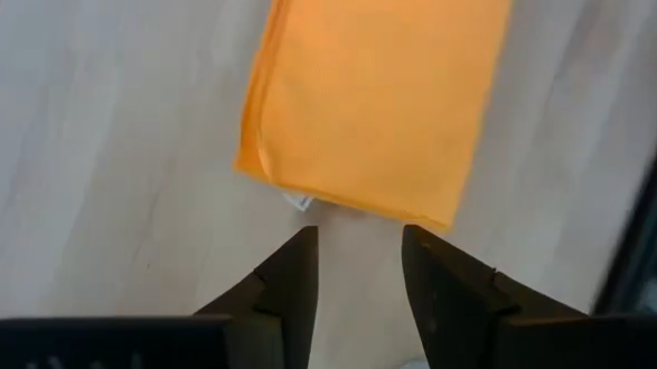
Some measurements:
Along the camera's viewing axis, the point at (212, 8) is 245 millimetres out.
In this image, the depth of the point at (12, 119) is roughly 241 millimetres.
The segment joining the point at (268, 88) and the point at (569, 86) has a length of 215 millimetres.
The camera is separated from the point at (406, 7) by 250 millimetres.
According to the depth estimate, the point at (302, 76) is 245 millimetres from the camera.
